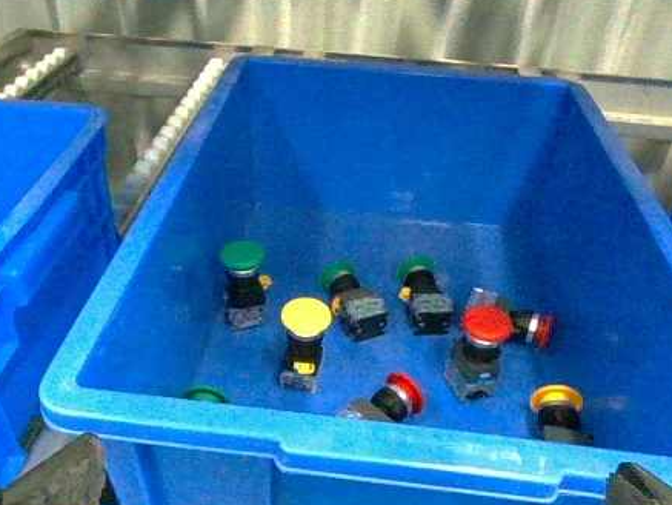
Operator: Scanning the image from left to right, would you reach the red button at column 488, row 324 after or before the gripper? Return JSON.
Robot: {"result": "after"}
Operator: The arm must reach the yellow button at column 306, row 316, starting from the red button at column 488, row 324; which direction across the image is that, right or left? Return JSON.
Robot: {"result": "left"}
